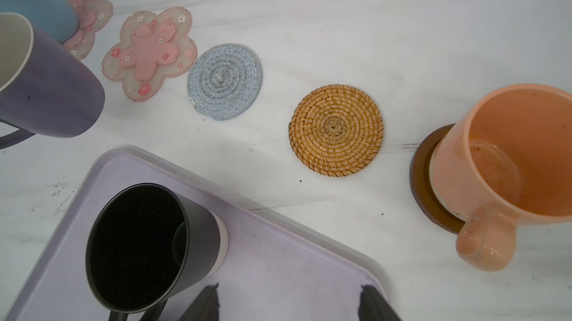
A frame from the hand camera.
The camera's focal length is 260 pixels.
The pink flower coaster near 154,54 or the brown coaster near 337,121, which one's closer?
brown coaster
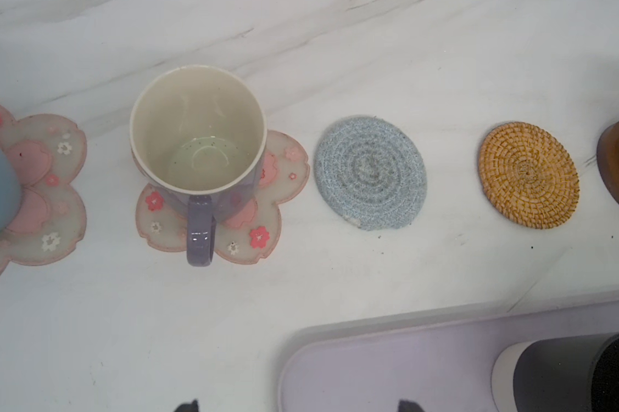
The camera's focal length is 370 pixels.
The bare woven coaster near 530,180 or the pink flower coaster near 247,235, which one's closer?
pink flower coaster
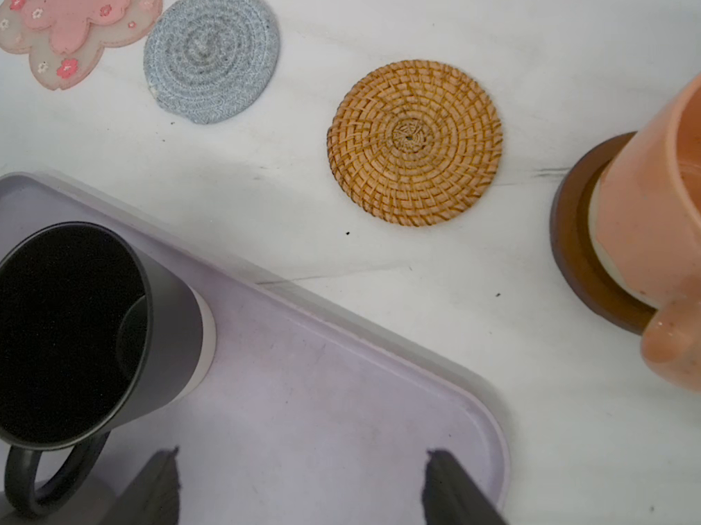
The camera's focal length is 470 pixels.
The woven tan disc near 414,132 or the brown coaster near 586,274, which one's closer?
brown coaster
